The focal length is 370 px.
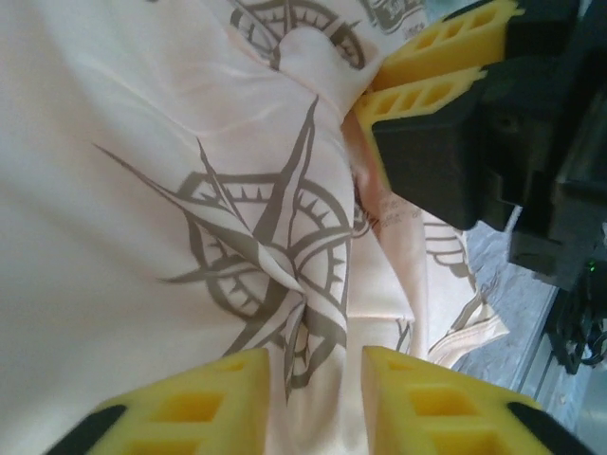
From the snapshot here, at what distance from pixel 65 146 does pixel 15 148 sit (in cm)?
1.3

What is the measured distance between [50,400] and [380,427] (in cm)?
10.6

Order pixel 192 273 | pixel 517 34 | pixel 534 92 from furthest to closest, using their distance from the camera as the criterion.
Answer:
pixel 192 273, pixel 517 34, pixel 534 92

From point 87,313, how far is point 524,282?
13.37 inches

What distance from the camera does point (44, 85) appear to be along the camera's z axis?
120 mm

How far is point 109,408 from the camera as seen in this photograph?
63 millimetres

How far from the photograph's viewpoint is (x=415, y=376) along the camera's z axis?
7.3 cm

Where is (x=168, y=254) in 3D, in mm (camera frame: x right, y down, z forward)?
(-53, 10, 140)

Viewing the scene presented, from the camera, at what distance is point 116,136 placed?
127mm

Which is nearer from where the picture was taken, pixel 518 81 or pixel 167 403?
pixel 167 403

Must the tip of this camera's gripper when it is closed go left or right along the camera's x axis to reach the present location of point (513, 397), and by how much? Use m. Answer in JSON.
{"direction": "right", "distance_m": 0.035}

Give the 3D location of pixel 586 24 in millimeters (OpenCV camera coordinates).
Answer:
(77, -56, 101)

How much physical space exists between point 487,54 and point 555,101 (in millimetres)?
49

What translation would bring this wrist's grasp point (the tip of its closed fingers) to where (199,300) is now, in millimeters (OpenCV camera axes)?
(-44, -6, 54)

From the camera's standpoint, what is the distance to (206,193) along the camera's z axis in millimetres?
137

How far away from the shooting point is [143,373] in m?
0.132

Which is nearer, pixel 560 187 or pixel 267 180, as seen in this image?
pixel 560 187

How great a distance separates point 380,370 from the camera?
75mm

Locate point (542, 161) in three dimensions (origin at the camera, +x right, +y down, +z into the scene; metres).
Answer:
(0.063, -0.018, 0.100)

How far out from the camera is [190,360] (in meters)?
0.143

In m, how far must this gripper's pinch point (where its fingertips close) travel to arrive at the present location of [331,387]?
0.064

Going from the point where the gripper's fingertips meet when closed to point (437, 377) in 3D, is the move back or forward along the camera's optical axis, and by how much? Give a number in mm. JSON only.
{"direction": "back", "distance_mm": 21}

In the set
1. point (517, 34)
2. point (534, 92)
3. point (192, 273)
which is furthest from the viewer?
point (192, 273)

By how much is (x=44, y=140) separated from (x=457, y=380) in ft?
0.448

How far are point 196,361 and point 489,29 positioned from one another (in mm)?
160

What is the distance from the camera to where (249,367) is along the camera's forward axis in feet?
0.255

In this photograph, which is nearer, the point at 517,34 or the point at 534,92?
the point at 534,92
